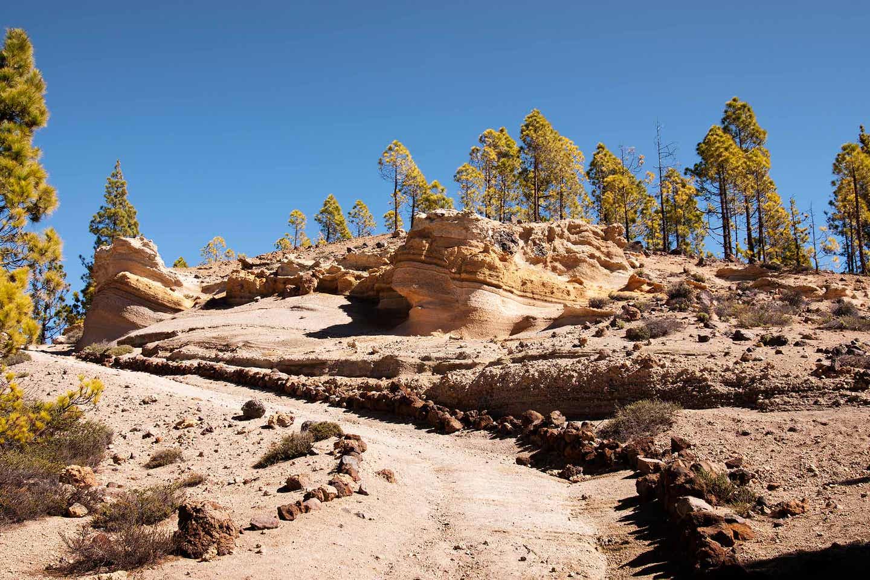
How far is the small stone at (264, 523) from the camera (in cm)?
635.9
